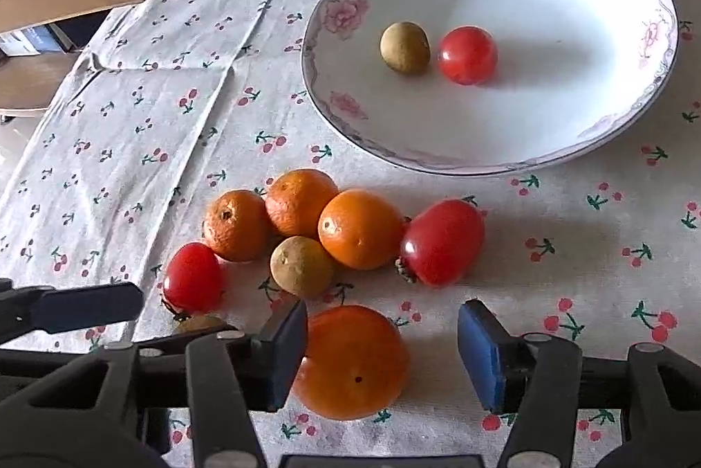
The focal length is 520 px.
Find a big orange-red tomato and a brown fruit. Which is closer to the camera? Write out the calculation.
Big orange-red tomato: pixel (349, 363), depth ≈ 15.2 cm
Brown fruit: pixel (405, 48), depth ≈ 23.9 cm
Comparison: 15.2 < 23.9
Answer: big orange-red tomato
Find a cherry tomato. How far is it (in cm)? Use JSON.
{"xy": [466, 53], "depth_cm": 22.6}
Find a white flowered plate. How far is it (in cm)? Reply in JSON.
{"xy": [551, 98], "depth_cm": 22.4}
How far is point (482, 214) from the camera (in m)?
0.213
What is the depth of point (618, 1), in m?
0.229
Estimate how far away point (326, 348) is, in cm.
15.2
